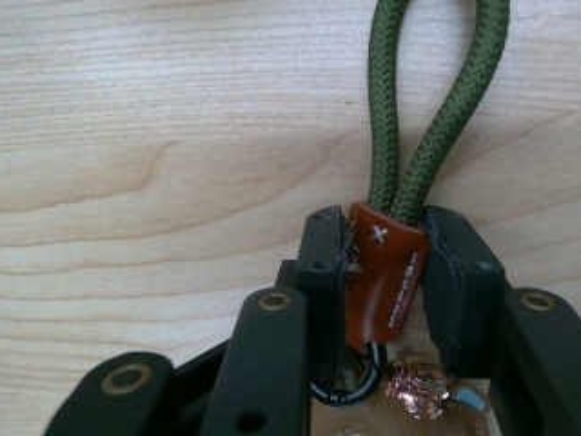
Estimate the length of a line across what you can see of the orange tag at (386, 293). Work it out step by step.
Real size ≈ 2.9 cm
Edge pixels: (384, 343), (390, 216)
Size in the image = √((390 − 384)² + (343 − 216)²) = 127 px
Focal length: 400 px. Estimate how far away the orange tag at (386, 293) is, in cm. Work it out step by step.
Depth = focal length × real size / size in the image = 400 × 2.9 / 127 = 9.1 cm
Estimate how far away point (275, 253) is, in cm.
11.8
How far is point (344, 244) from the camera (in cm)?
8.2
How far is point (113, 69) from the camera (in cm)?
11.3
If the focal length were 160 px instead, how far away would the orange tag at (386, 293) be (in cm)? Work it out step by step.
Depth = focal length × real size / size in the image = 160 × 2.9 / 127 = 3.7 cm
